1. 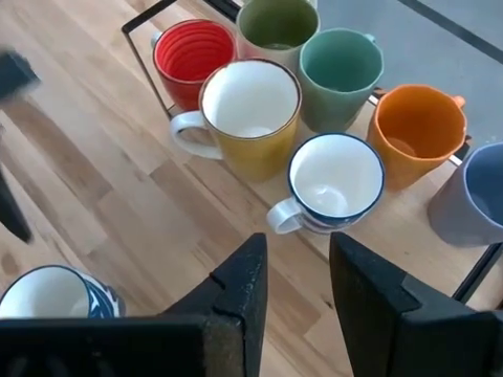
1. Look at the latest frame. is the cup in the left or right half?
left
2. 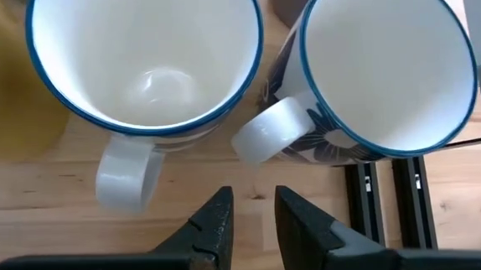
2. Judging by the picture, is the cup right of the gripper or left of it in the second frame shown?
left
